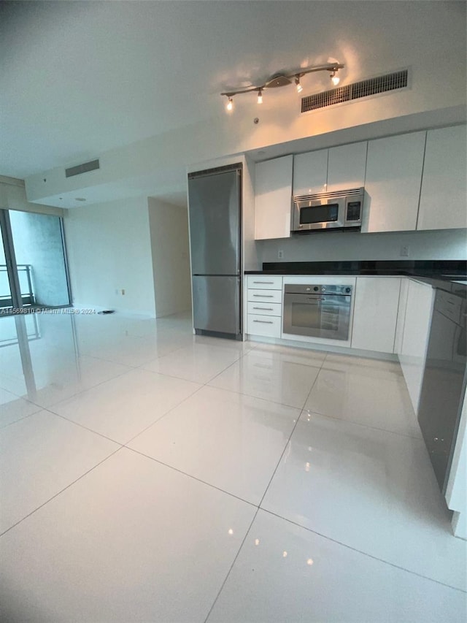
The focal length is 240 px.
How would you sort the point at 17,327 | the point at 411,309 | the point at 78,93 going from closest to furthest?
the point at 411,309 < the point at 78,93 < the point at 17,327

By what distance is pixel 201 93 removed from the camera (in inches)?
87.4

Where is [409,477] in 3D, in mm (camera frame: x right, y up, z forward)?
(787, -740, 1080)

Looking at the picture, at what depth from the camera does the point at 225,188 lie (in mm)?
2758

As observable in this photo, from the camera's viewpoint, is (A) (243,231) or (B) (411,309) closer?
(B) (411,309)

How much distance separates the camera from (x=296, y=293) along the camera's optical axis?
260 cm

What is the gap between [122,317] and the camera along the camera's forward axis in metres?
4.57

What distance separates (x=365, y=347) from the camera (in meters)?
2.36

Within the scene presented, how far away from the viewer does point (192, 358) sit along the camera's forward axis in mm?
2463

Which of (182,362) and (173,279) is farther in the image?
(173,279)

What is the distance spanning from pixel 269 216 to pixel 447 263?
1913 mm

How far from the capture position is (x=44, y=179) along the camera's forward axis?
4.21 metres

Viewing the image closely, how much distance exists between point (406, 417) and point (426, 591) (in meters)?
0.98

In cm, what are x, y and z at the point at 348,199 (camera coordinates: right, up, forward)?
(116, 113, 244)

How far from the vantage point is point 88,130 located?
287cm

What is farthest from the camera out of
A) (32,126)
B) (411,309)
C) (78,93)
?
(32,126)

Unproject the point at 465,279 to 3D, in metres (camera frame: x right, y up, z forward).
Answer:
(1.26, 0.17, 1.31)

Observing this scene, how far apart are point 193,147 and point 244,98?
2.49 feet

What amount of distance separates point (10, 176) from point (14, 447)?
17.3ft

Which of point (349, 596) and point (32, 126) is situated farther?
point (32, 126)

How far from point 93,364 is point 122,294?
2.82m

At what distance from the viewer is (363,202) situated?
243cm

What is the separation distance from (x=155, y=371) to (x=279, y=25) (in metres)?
2.69
